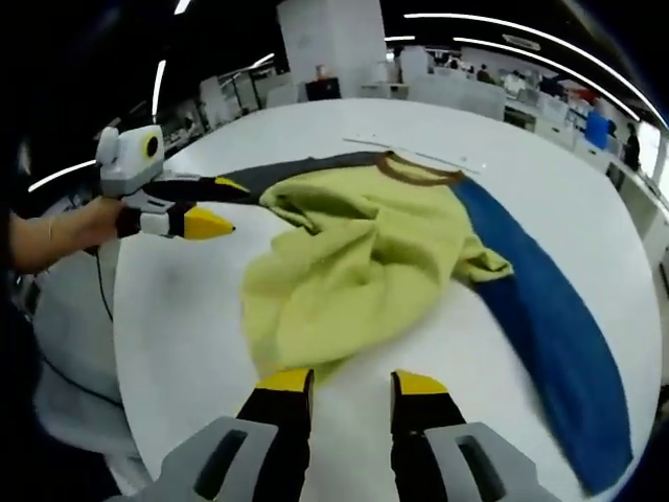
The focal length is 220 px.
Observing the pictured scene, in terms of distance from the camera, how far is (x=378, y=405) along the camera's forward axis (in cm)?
11.6

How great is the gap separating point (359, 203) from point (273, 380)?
0.154 metres

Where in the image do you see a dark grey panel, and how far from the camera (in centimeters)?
(282,167), 35.1 centimeters

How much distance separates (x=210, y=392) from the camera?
0.133 m

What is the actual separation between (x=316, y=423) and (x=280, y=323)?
2.75 inches

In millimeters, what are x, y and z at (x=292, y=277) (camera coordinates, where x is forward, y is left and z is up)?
(157, 39, -7)

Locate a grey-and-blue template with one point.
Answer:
(544,303)

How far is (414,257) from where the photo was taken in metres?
0.153

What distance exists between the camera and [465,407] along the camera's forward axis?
0.339ft

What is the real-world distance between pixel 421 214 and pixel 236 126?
124.6 centimetres

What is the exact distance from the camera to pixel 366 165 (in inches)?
12.06

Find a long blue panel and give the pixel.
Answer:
[544, 324]

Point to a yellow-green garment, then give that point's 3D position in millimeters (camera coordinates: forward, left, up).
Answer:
(355,267), at (158, -7, 1)

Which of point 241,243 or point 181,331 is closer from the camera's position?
point 181,331

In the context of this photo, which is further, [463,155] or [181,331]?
[463,155]

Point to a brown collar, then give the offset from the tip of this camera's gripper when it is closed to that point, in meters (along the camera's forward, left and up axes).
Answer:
(418, 170), offset (0.153, -0.091, 0.193)

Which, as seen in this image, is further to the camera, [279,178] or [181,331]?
[279,178]

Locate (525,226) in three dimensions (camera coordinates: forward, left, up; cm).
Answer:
(19.7, -21.1, 5.0)

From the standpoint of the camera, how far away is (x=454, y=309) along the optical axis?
152mm

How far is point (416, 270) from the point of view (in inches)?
5.91

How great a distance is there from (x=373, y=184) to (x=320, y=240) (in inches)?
5.45

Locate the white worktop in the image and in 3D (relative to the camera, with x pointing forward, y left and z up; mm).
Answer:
(177, 345), at (163, 167, -76)

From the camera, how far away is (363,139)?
40.0 centimetres
